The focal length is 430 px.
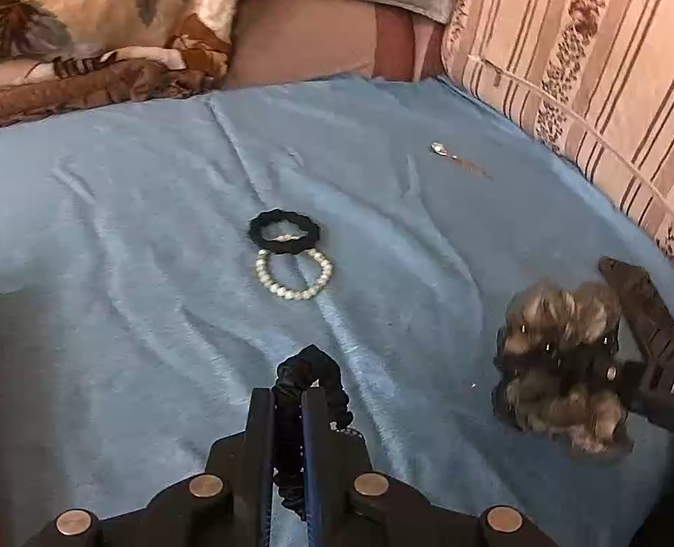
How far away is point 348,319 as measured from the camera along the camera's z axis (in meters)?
0.286

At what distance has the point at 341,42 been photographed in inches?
24.47

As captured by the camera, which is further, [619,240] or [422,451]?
[619,240]

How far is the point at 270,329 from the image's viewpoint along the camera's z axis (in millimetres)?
269

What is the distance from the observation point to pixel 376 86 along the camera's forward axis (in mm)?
640

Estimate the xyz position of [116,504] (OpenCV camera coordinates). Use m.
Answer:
(-0.103, 0.111, 0.164)

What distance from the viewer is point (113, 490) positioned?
0.554ft

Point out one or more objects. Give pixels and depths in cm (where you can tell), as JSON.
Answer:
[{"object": "leaf-patterned blanket", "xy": [28, 4], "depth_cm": 32.7}, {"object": "silver pendant", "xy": [440, 148], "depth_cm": 50.4}, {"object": "pearl bracelet", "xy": [294, 276]}, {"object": "striped floral cushion", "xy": [662, 88]}, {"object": "blue cloth", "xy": [125, 213], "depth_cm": 32.2}, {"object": "small black scrunchie", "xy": [286, 232], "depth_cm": 34.4}]

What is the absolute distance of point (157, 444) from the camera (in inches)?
7.66

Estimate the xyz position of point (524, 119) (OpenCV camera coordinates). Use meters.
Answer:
(0.295, -0.238, 0.592)

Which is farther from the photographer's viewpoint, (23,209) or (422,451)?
(23,209)

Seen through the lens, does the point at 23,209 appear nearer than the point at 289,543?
No

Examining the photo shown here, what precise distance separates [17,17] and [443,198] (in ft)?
1.735

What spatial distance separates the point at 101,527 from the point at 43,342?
0.693 feet

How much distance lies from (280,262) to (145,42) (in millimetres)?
396

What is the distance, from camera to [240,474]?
0.255 feet

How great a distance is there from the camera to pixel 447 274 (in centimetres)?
33.7

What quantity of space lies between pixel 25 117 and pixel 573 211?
704mm
